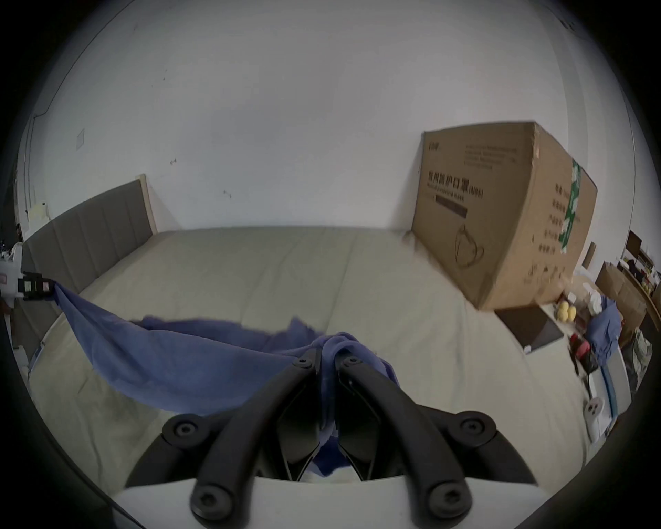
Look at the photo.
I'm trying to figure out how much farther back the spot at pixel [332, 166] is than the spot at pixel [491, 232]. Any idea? About 16.3 inches further away.
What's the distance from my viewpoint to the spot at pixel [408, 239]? Somewhere near 32.2 inches.
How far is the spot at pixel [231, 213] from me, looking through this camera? Around 35.1 inches.
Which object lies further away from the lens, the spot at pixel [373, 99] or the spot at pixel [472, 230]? The more distant is the spot at pixel [373, 99].
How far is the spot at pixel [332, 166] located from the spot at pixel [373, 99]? Approximately 14.5 inches.
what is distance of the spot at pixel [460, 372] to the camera Looks like 10.9 inches.
